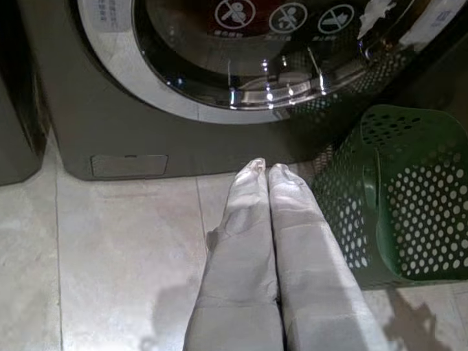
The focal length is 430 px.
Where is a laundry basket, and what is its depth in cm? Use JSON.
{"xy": [393, 189], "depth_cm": 112.3}
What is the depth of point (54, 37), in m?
0.57
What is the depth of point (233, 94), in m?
0.74
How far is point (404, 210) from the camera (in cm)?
107.3
